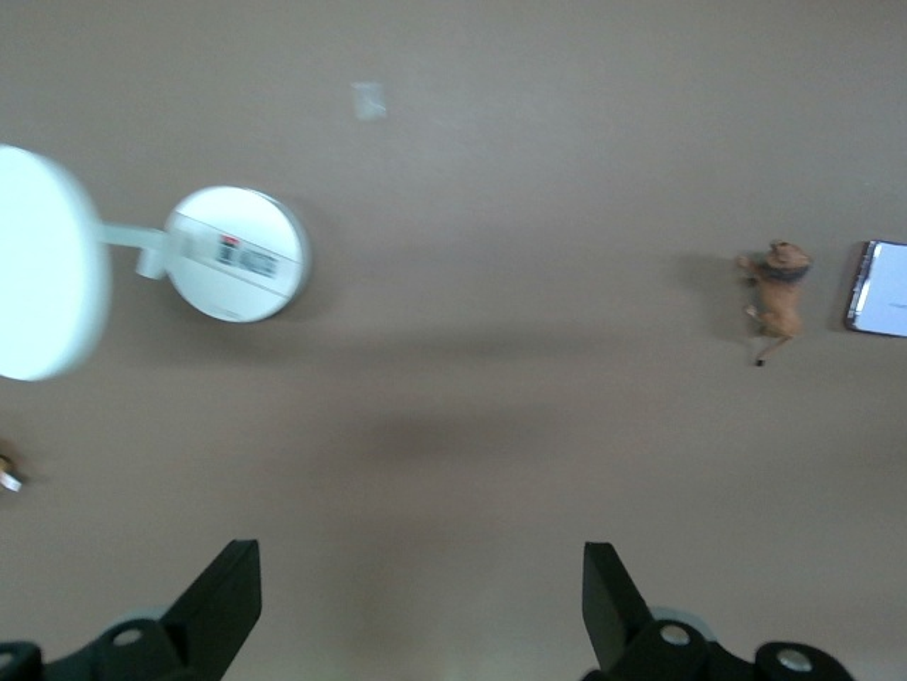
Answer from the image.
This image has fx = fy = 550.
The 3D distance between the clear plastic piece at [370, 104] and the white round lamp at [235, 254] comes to 179 millimeters.
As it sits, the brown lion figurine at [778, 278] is 64 millimeters tall.
